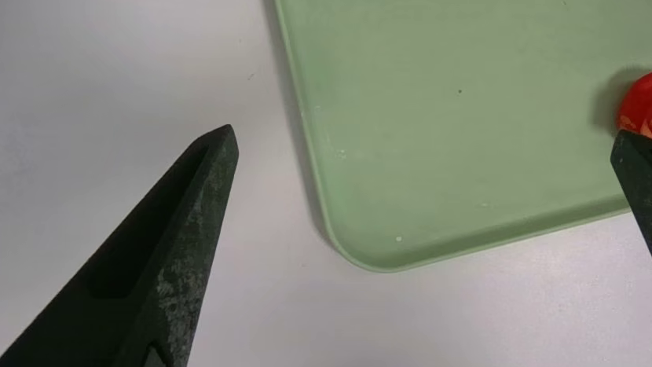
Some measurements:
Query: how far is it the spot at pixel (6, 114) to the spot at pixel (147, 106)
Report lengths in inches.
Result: 2.7 inches.
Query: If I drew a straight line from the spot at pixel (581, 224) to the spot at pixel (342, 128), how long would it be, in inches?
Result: 6.0 inches.
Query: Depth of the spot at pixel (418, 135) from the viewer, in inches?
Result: 10.9 inches.
